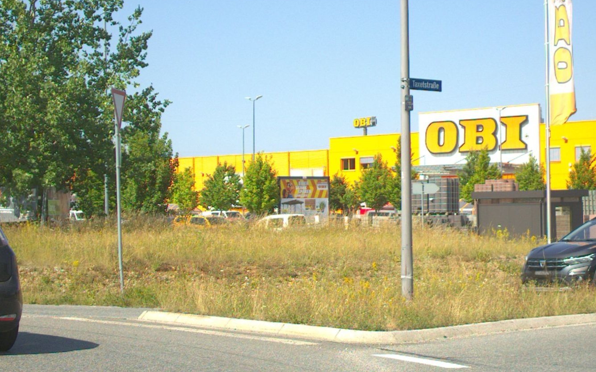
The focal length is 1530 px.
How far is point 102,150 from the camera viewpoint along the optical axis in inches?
1717

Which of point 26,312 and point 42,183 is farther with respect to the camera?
point 42,183

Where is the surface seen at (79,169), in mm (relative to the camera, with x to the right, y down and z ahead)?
(-5883, -454, 41462)

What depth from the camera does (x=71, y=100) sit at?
40298 millimetres

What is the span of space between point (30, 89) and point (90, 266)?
12338mm

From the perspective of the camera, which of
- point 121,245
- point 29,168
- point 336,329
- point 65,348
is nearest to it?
point 65,348

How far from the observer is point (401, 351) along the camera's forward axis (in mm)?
15193

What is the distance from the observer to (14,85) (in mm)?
42745

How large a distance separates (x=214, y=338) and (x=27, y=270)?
320 centimetres

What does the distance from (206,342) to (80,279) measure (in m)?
13.1

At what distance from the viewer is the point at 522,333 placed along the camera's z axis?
18.1 m

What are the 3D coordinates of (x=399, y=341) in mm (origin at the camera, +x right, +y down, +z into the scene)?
(1101, 1688, 16643)

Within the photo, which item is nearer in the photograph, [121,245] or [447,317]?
[447,317]

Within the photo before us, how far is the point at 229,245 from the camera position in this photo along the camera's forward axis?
3169 cm

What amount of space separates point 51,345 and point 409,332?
3.93 m

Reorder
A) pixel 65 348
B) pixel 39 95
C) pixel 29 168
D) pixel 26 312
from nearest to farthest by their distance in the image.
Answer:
1. pixel 26 312
2. pixel 65 348
3. pixel 29 168
4. pixel 39 95

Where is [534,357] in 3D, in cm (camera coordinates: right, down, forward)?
(231, 167, 1490)

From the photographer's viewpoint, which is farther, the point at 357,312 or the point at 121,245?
the point at 121,245

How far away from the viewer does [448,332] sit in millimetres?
17414

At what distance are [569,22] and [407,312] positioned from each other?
24945mm

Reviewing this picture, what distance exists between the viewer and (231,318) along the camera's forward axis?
18662 millimetres

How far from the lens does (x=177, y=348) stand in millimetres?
15361

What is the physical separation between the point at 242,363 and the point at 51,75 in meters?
28.2
